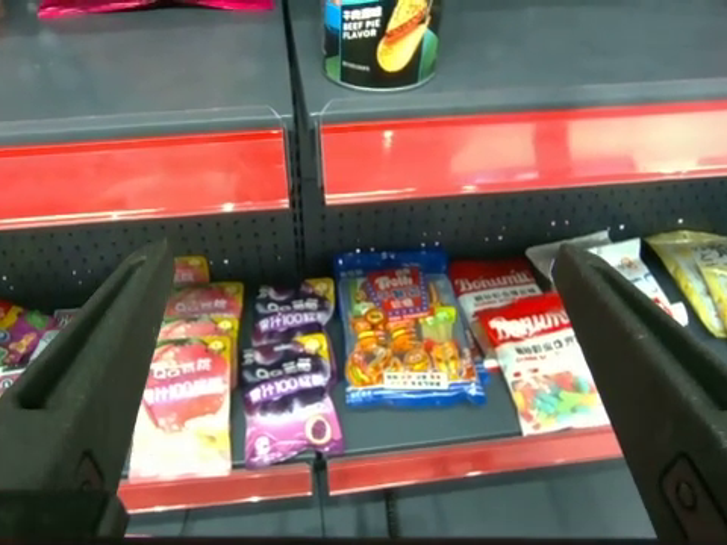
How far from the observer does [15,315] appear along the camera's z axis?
676 millimetres

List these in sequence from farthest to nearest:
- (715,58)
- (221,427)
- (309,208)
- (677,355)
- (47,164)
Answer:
1. (309,208)
2. (221,427)
3. (715,58)
4. (47,164)
5. (677,355)

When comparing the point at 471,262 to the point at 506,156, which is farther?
the point at 471,262

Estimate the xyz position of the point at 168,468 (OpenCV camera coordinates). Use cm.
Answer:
(-21.0, 21.2, 52.1)

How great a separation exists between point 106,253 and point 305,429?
1.277 ft

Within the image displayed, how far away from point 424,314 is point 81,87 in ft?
1.535

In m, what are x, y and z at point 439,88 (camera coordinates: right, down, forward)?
(0.041, -0.099, 0.272)

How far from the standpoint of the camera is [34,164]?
23.2 cm

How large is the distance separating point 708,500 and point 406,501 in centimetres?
57.8

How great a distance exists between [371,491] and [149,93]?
491mm

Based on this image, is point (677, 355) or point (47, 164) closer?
point (677, 355)

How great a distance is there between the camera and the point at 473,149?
25.9 cm

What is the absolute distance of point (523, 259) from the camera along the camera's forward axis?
75.9cm

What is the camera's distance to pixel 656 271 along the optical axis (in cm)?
77.3

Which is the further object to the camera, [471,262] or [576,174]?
[471,262]

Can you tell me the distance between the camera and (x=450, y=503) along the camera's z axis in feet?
2.097

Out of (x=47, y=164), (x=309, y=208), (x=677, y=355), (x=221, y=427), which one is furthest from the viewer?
(x=309, y=208)

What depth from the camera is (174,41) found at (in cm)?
31.9

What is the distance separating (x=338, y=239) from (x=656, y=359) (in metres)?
0.624

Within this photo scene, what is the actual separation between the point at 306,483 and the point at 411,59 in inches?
18.09

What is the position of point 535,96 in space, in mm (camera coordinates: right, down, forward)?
(87, -90, 260)

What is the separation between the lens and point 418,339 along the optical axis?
2.021ft

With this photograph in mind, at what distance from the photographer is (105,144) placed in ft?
0.765
